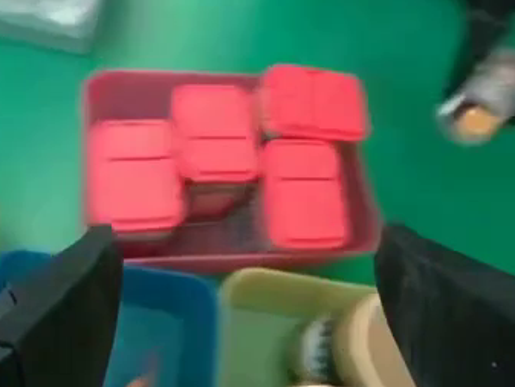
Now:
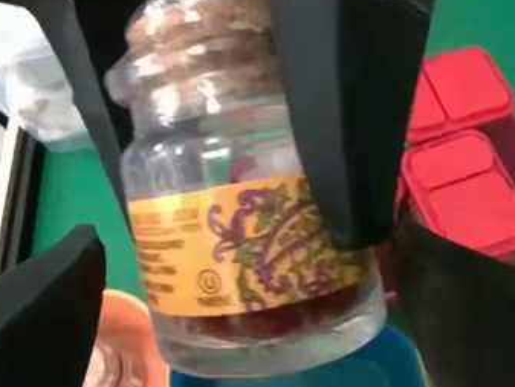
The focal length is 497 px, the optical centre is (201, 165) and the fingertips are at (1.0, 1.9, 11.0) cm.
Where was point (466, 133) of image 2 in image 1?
[324, 143]
